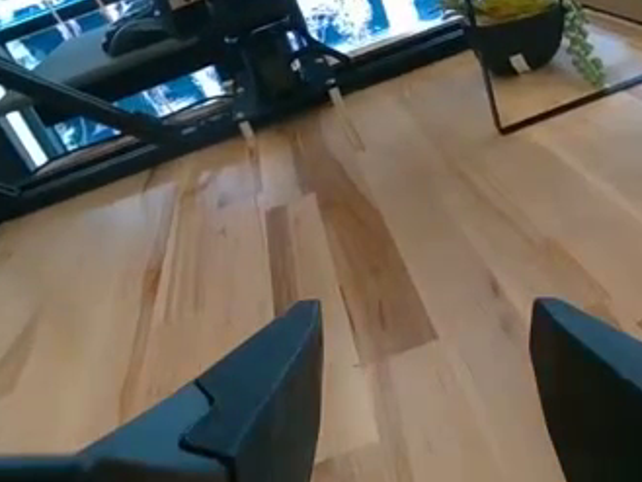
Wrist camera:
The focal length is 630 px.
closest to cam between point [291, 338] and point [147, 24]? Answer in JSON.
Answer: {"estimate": "point [291, 338]"}
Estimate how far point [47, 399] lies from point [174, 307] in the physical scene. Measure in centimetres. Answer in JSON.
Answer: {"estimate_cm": 9.5}
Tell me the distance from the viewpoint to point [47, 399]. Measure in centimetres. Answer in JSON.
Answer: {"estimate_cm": 41.3}
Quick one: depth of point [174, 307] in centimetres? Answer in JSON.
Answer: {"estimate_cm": 45.6}
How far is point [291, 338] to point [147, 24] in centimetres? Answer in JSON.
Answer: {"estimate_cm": 108.2}
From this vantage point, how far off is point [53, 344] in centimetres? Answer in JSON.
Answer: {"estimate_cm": 47.1}
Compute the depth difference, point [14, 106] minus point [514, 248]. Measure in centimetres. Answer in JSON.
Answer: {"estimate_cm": 39.1}
